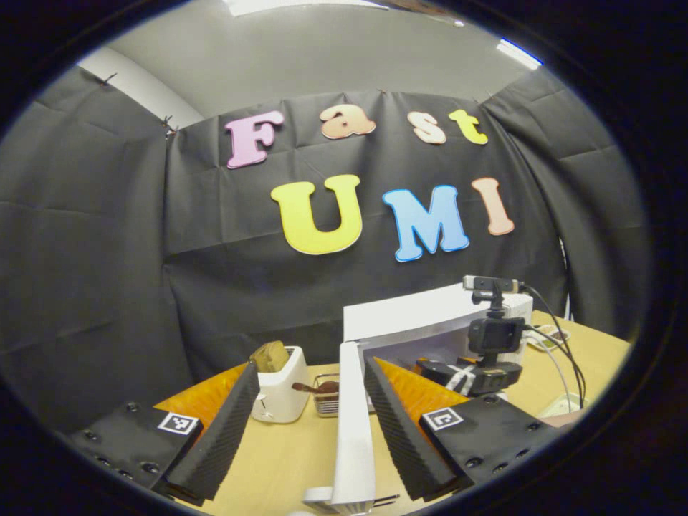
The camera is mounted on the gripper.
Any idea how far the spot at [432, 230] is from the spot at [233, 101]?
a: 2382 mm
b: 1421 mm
a
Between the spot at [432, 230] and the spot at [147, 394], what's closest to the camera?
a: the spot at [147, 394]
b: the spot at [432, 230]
a
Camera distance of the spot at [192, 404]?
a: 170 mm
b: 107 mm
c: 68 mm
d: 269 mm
c
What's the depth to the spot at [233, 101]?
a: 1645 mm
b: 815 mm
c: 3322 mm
a
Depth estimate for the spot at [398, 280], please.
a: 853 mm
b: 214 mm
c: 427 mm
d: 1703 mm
a
